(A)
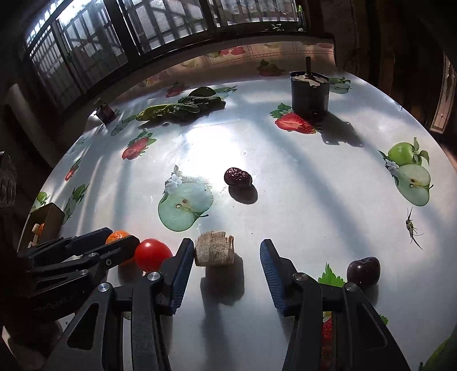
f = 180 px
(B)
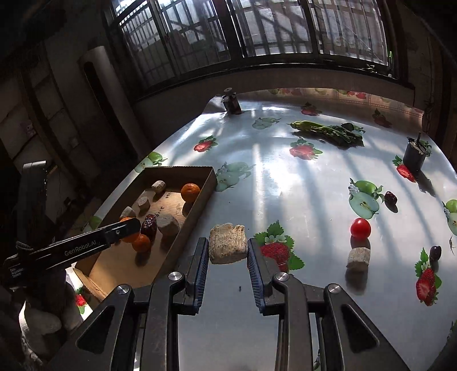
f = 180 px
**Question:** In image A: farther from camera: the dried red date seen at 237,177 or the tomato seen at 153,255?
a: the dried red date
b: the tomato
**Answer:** a

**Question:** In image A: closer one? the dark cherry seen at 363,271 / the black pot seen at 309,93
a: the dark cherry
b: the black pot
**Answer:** a

